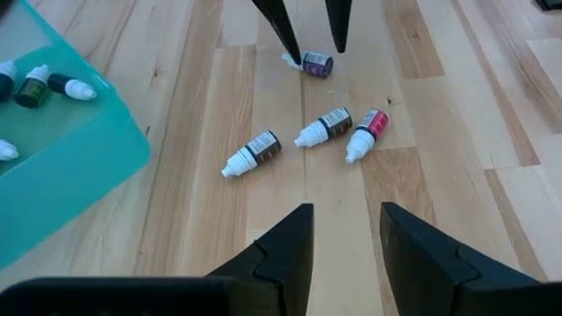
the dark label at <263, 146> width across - 0.021 metres.
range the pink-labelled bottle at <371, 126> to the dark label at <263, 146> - 0.084 metres.
